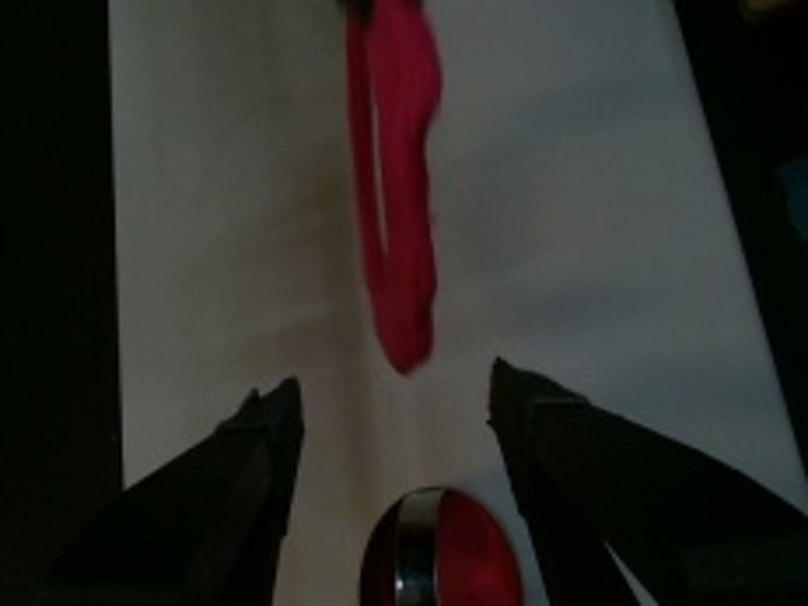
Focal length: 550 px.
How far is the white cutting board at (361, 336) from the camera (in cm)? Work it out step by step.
Real span ≈ 25.4 cm
Edges: (124, 344), (757, 324)
Span in the image = √((757 − 124)² + (344 − 324)²) = 633 px
Distance from the camera = focal length × real span / span in the image = 550 × 25.4 / 633 = 22.1 cm
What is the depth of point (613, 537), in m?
0.087
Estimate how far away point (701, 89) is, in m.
0.203
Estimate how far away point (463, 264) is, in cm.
21.6
